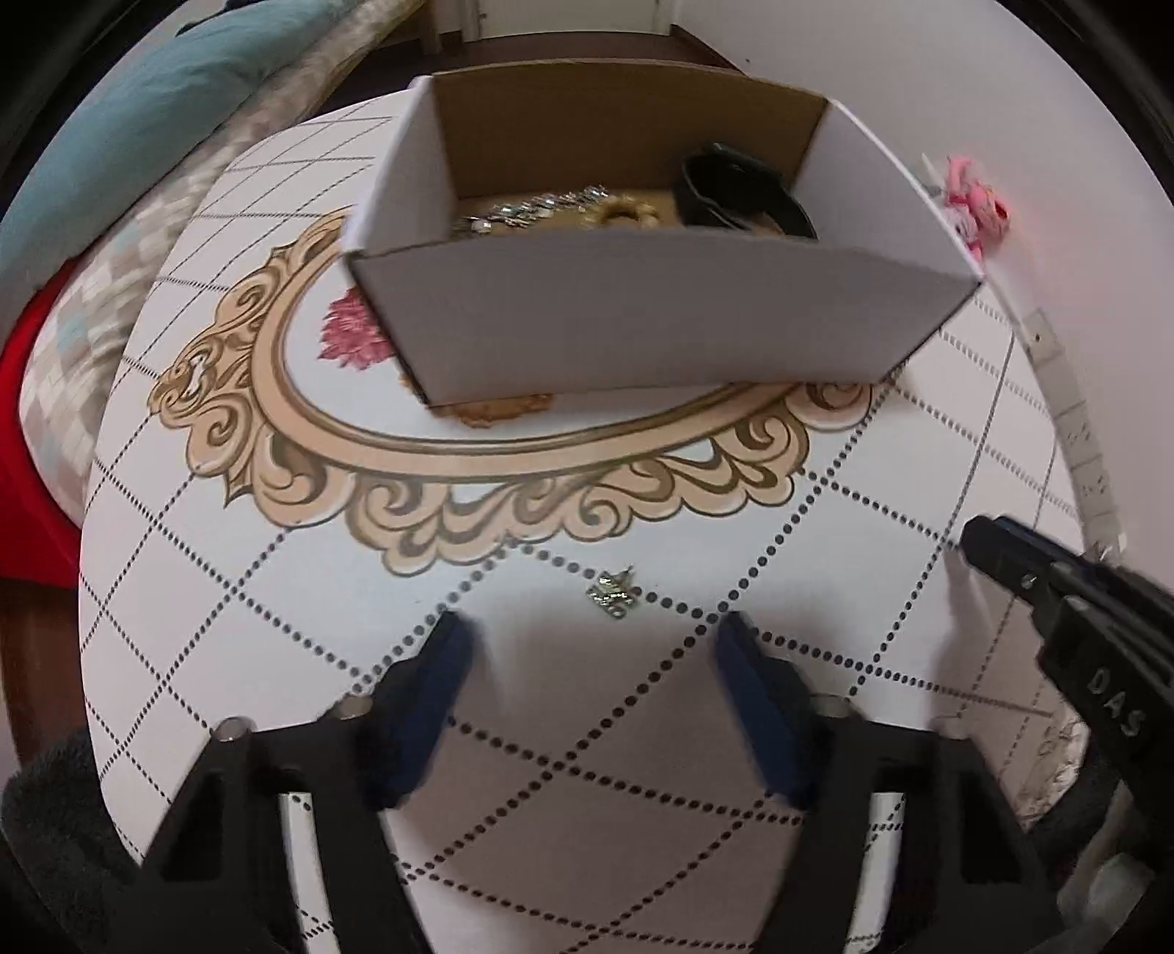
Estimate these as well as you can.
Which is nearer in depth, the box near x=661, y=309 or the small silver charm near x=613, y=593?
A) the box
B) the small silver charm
A)
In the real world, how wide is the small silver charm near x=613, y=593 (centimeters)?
1.3 centimeters.
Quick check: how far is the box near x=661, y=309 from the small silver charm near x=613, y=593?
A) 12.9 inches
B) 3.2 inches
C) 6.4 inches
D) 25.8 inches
B)
